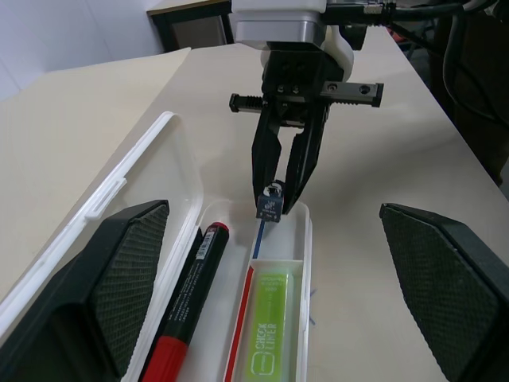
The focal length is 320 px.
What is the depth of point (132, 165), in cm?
16.2
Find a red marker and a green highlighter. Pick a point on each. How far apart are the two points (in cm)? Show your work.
Red marker: at (169, 356), depth ~ 17.1 cm
Green highlighter: at (267, 358), depth ~ 16.6 cm
Difference across the image ~ 5.4 cm
Depth difference = 17.1 - 16.6 = 0.5 cm
Straight-line distance = sqrt(difference across the image**2 + depth difference**2) = sqrt(5.4**2 + 0.5**2) = 5.4 cm
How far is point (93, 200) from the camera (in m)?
0.139
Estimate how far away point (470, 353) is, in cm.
6.1
